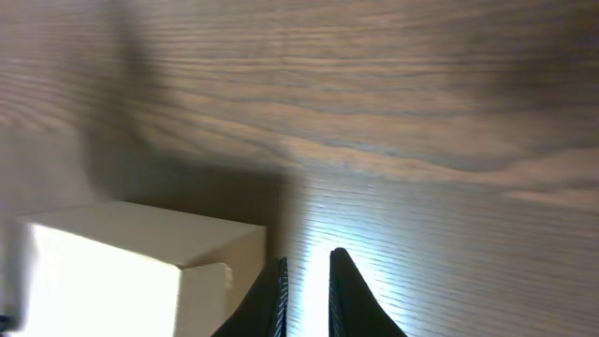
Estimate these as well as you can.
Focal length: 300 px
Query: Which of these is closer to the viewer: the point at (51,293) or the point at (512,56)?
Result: point at (512,56)
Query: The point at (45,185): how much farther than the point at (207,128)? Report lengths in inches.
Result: 4.4
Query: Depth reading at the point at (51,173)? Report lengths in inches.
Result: 15.5
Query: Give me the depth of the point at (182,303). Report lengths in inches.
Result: 6.9
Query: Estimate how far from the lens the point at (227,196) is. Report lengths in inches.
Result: 11.1
